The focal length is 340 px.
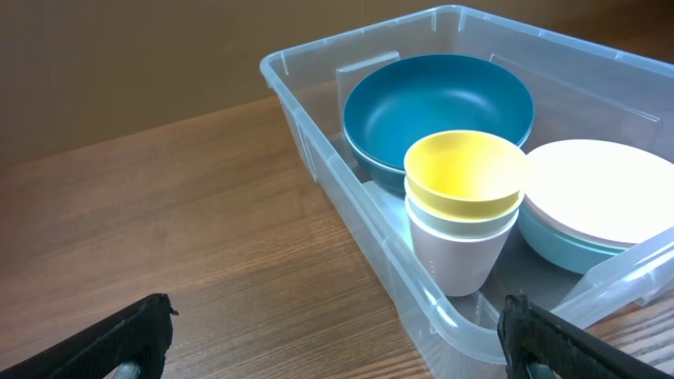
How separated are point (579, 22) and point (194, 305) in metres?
0.847

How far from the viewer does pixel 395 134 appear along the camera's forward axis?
0.417 metres

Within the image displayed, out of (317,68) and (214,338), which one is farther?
(317,68)

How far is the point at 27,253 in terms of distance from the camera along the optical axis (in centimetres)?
40.8

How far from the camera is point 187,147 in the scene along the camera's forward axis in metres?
0.535

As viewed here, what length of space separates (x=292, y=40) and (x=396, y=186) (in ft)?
1.194

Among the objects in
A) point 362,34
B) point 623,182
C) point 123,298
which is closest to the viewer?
point 623,182

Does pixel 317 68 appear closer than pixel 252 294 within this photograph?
No

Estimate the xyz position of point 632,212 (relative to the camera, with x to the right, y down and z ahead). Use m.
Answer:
(0.211, 0.016, 0.242)

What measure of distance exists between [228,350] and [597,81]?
15.63 inches

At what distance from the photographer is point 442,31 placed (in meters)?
0.452

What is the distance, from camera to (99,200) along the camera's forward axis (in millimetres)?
467

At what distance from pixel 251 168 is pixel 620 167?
1.309ft

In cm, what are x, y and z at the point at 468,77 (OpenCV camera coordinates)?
(16.0, -13.8, 41.7)

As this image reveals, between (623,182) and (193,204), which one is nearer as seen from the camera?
(623,182)

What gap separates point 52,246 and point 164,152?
196 mm

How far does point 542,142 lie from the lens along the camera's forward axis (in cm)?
38.1

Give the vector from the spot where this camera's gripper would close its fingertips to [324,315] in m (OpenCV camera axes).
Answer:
(-0.010, 0.074, 0.198)

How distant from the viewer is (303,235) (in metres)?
0.364

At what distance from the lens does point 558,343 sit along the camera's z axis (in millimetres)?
70

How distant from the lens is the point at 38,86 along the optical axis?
521 mm

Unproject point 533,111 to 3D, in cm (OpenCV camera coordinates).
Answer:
(19.3, -7.8, 33.5)

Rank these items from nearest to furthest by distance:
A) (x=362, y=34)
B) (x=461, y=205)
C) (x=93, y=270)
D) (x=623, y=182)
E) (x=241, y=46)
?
(x=461, y=205)
(x=623, y=182)
(x=93, y=270)
(x=362, y=34)
(x=241, y=46)

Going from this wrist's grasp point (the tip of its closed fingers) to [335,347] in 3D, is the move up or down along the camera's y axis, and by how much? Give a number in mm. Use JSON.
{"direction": "down", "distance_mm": 92}

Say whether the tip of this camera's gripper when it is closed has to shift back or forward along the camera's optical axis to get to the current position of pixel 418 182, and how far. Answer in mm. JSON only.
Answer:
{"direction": "forward", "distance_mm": 117}

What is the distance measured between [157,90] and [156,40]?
0.081 meters

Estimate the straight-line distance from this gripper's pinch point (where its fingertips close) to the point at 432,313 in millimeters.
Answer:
71
